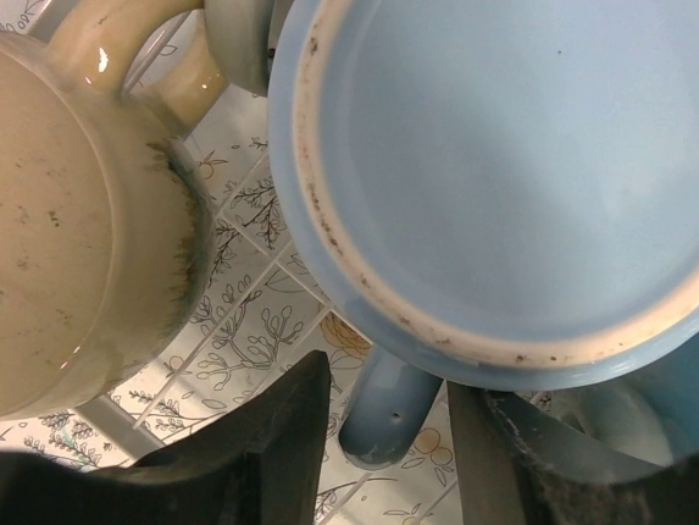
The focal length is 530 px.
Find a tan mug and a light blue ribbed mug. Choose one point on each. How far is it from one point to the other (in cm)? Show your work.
Tan mug: pixel (38, 205), depth: about 10.9 cm
Light blue ribbed mug: pixel (538, 150), depth: about 9.6 cm
Offset in the image plane: about 10.1 cm
Depth offset = 10.9 - 9.6 = 1.3 cm
Distance = sqrt(offset in the image plane^2 + depth offset^2) = sqrt(10.1^2 + 1.3^2) = 10.2 cm
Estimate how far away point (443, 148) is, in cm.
9.7
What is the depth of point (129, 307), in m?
0.126
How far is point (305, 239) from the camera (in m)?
0.099
